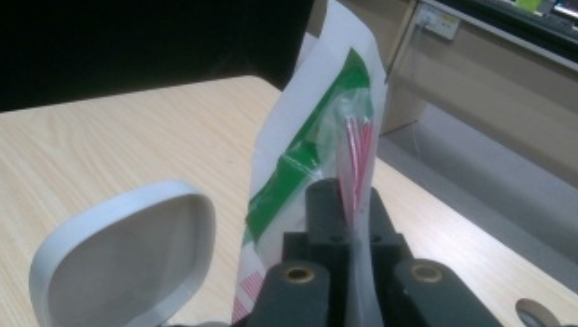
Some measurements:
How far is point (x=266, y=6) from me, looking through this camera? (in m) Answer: about 1.309 meters
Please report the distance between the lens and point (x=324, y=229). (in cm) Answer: about 8.5 centimeters
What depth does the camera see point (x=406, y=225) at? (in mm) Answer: about 474 millimeters
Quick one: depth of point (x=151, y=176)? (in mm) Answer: about 427 millimeters
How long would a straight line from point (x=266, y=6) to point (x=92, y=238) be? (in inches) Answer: about 51.1 inches
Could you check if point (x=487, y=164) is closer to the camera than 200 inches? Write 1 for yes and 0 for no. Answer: 1
